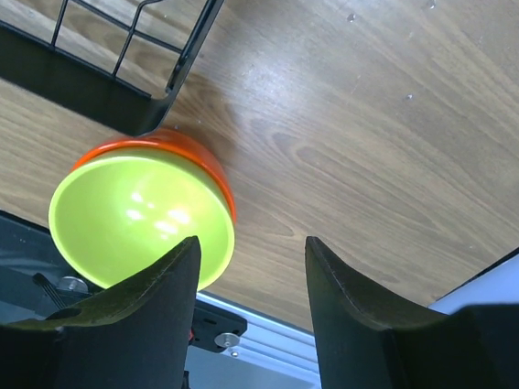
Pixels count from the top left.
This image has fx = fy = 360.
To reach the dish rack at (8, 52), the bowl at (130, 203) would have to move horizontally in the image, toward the left.
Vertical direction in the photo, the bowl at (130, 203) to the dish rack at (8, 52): up.
